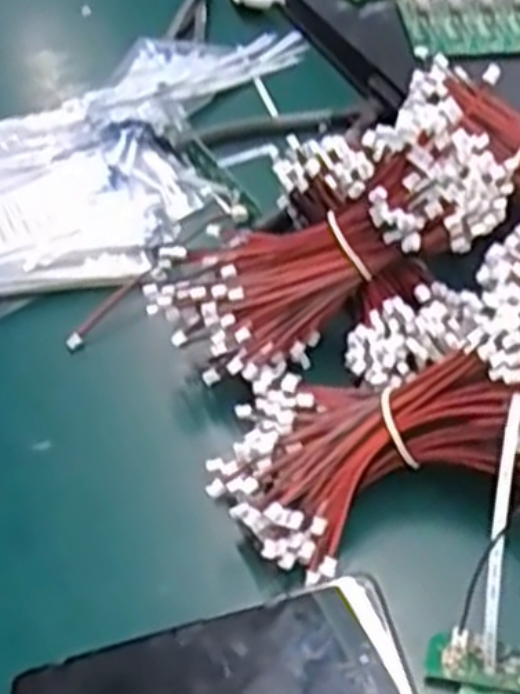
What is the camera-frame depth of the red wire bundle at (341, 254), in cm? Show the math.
Edge pixels: (172, 342), (475, 189)
Physical size across the view: about 16.8 cm
Apparent size = sqrt((475 - 172)^2 + (342 - 189)^2) = 339 px
Focal length: about 1000 px
Distance from the camera = focal length * physical size / apparent size = 1000 * 16.8 / 339 = 49.6 cm
